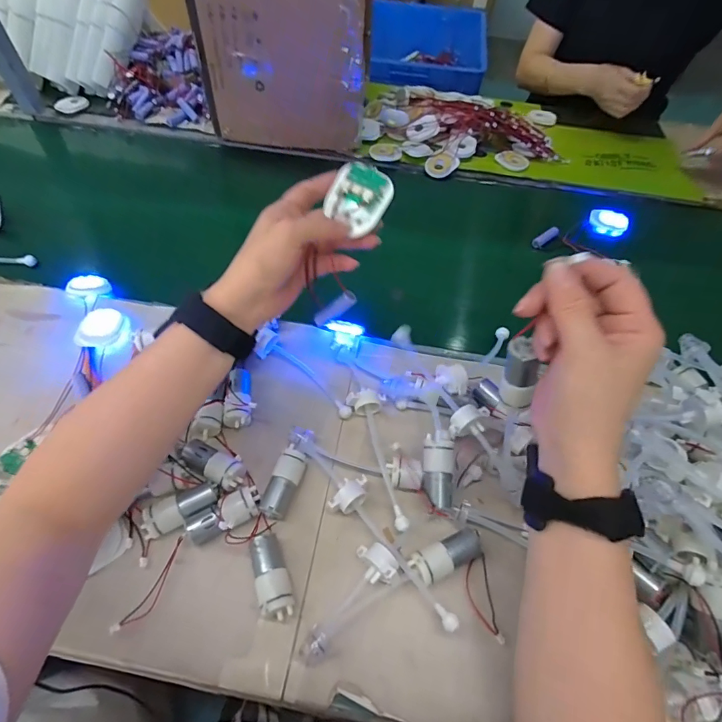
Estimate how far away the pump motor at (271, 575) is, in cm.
33.9
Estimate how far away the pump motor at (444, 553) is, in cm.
35.2
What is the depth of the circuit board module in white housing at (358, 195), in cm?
33.9
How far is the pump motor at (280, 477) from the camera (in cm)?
38.2
